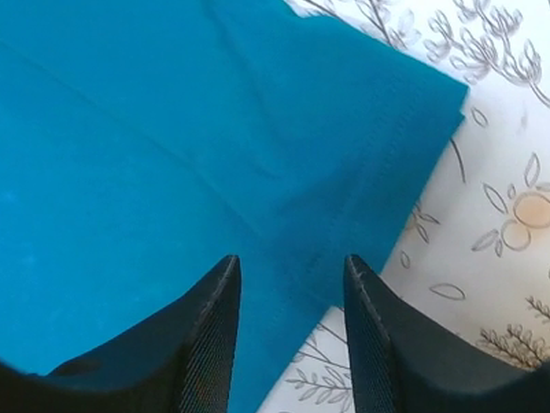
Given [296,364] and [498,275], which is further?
[296,364]

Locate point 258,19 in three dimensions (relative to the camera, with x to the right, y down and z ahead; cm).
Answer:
(-0.6, -6.4, 18.5)

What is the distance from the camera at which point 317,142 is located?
0.599 ft

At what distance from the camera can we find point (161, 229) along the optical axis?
0.209 meters

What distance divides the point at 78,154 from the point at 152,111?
39 millimetres

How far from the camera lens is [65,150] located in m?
0.219

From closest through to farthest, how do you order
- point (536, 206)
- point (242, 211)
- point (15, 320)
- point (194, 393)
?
1. point (194, 393)
2. point (536, 206)
3. point (242, 211)
4. point (15, 320)

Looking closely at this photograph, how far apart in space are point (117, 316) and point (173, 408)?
0.513ft

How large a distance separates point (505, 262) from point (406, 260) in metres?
0.032

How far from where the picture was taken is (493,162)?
6.88 inches

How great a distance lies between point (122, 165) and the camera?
0.212m

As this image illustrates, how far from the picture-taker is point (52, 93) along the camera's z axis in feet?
0.717

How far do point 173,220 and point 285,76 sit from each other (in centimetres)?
6.9

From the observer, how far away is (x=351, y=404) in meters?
0.195

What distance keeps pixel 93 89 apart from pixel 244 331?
110mm

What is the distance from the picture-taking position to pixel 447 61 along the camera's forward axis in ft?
0.578

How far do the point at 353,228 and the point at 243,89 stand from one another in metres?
0.062

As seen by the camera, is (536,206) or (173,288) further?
(173,288)

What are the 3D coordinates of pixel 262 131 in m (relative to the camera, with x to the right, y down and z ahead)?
(-0.004, -0.027, 0.190)

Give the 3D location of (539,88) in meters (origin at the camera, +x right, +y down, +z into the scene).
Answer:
(0.085, -0.038, 0.169)

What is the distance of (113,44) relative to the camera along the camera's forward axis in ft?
0.668

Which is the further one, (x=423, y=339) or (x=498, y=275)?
(x=498, y=275)

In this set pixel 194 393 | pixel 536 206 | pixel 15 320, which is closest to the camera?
pixel 194 393
